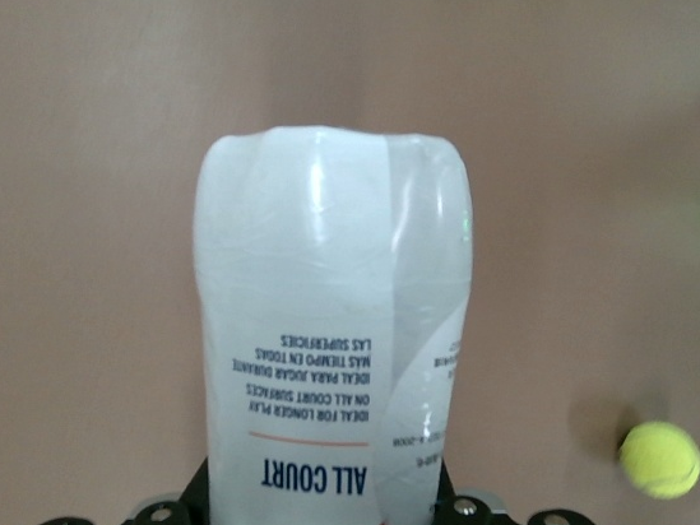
Along the optical axis, point (22, 100) is offset behind point (254, 330) by 0.23 m.
The distance from the camera to point (360, 23) is 0.40 m.
The z-distance from the camera to point (325, 328) is 0.12 m.
The camera sees point (209, 122) at a depth of 0.37 m.
Point (668, 9) lies at roughly 0.47 m from the camera.
The z-distance from the camera to point (80, 486) is 0.37 m.
Measured point to point, point (254, 330) and point (209, 122) are 0.30 m apart.
